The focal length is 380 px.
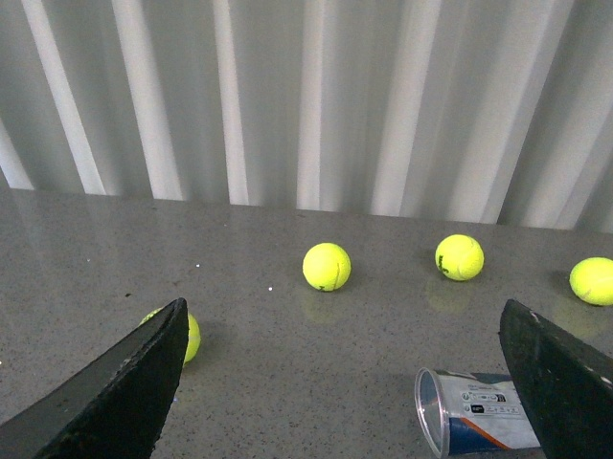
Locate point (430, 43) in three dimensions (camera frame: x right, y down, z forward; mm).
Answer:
(192, -296, 586)

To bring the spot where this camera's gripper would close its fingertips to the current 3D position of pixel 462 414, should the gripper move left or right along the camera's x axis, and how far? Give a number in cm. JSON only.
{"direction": "right", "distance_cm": 12.2}

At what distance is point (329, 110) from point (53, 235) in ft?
1.696

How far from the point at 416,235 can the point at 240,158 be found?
35.5 centimetres

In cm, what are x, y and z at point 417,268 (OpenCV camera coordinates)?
(17.8, 5.3, 61.2)

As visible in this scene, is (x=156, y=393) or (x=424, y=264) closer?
(x=156, y=393)

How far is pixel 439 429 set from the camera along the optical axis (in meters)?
0.358

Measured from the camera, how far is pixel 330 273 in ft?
1.698

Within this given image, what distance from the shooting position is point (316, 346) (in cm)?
46.2

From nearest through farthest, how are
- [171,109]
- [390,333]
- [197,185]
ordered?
1. [390,333]
2. [171,109]
3. [197,185]

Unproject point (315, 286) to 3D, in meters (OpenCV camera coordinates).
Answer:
(0.013, 0.072, 0.536)

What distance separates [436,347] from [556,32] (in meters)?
0.505

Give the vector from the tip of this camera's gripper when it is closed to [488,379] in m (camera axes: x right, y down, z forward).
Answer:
(0.161, 0.113, 0.251)

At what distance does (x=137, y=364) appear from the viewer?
0.243ft

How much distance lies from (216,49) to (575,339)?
666mm

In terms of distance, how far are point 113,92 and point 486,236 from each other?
0.739 metres

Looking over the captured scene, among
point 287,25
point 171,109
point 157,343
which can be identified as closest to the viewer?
point 157,343

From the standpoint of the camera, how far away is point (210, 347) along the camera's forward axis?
451 millimetres

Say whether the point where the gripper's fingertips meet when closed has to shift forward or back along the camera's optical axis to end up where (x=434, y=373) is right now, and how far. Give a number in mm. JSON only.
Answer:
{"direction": "forward", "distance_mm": 253}

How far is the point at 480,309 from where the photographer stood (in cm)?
53.4

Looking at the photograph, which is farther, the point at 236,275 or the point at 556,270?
the point at 556,270

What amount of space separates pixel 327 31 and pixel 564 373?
616 millimetres

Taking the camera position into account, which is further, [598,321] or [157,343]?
[598,321]

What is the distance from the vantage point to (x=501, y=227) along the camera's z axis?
2.431 feet

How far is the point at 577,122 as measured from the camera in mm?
639

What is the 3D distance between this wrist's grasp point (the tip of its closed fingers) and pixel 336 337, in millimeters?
390

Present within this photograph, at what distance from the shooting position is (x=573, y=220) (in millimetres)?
738
